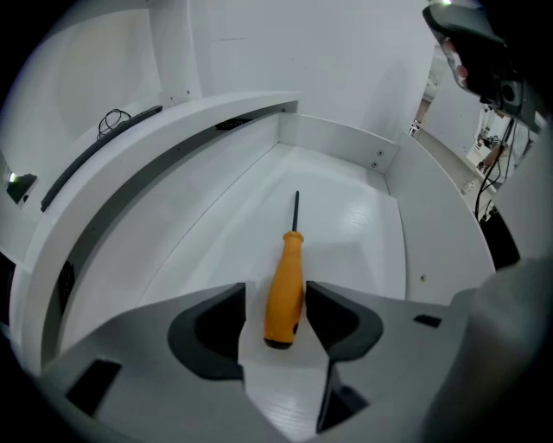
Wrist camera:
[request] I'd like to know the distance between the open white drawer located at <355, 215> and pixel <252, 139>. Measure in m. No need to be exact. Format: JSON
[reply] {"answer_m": 0.21}
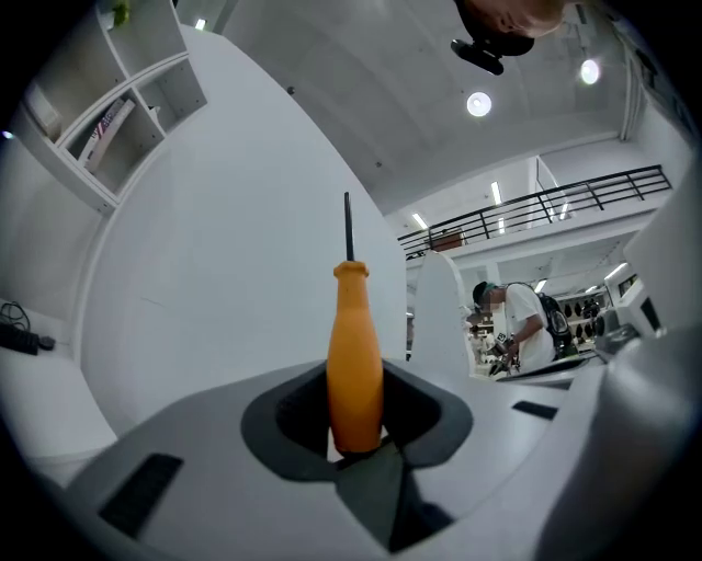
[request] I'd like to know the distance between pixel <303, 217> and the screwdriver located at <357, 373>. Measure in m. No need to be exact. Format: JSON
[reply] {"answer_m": 1.01}
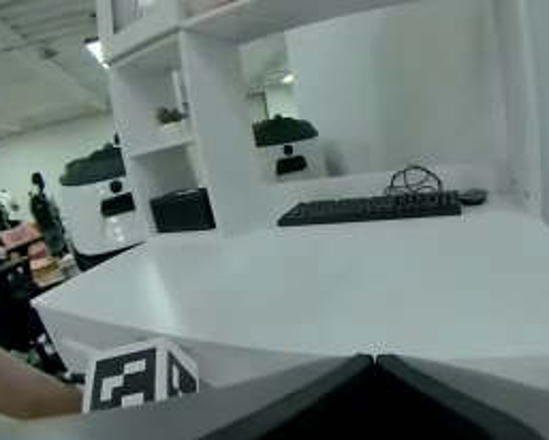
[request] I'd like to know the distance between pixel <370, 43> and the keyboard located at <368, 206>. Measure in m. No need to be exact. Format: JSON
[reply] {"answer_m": 0.76}
